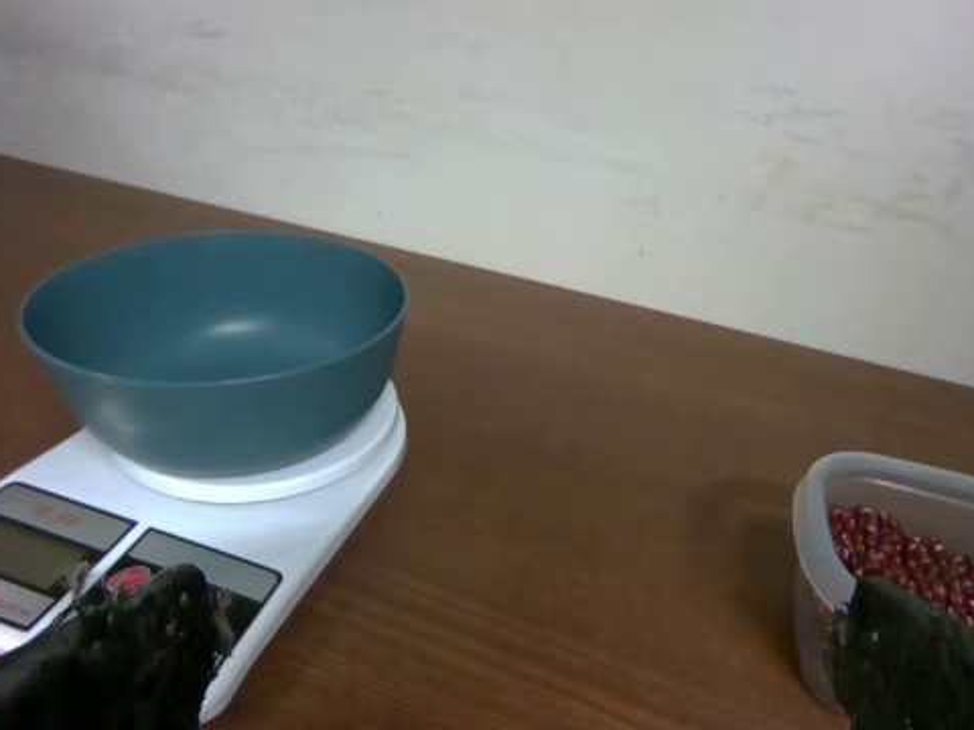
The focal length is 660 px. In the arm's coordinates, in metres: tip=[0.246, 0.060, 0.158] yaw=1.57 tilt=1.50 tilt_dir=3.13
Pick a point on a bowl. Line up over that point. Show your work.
Bowl: pixel (212, 337)
Where the gripper would land: below the image
Gap right in the image ≈ -0.175 m
Gap up in the image ≈ 0.273 m
Image right, in the arm's axes = (cos(yaw), sin(yaw)) = (cos(1.57), sin(1.57)) = (0.001, 1.000)
Image up, in the arm's axes = (-sin(yaw), cos(yaw)) = (-1.000, 0.001)
Move = gap right × image right + gap up × image up = -0.175 × (0.001, 1.000) + 0.273 × (-1.000, 0.001) = (-0.273, -0.175) m
Target = tip + move = (0.246, 0.060) + (-0.273, -0.175) = (-0.027, -0.115) m
Distance to move = √((-0.273)² + (-0.175)²) = 0.324 m
Lined up to begin with (within 0.02 m)? 0.324 ≥ 0.02, so no
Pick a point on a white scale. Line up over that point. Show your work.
White scale: pixel (82, 505)
Where the gripper would land: below the image
Gap right in the image ≈ -0.188 m
Gap up in the image ≈ 0.159 m
Image right, in the arm's axes = (cos(yaw), sin(yaw)) = (cos(1.57), sin(1.57)) = (0.001, 1.000)
Image up, in the arm's axes = (-sin(yaw), cos(yaw)) = (-1.000, 0.001)
Move = gap right × image right + gap up × image up = -0.188 × (0.001, 1.000) + 0.159 × (-1.000, 0.001) = (-0.159, -0.188) m
Target = tip + move = (0.246, 0.060) + (-0.159, -0.188) = (0.087, -0.128) m
Distance to move = √((-0.159)² + (-0.188)²) = 0.246 m
Lined up to begin with (within 0.02 m)? 0.246 ≥ 0.02, so no
